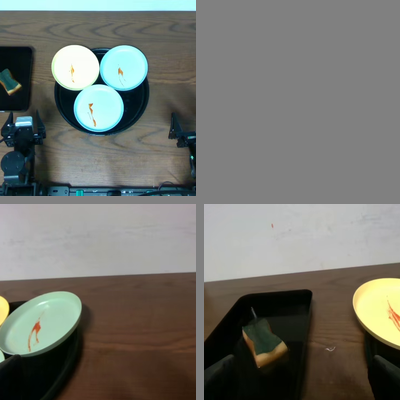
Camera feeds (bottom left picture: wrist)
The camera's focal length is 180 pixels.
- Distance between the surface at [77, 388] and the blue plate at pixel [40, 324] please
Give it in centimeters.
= 17.4
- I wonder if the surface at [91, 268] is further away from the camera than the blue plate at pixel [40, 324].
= Yes.
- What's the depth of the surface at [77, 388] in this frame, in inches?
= 10.5
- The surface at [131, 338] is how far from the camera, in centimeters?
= 34.3
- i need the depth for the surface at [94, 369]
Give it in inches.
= 11.5
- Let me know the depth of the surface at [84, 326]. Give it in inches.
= 15.4
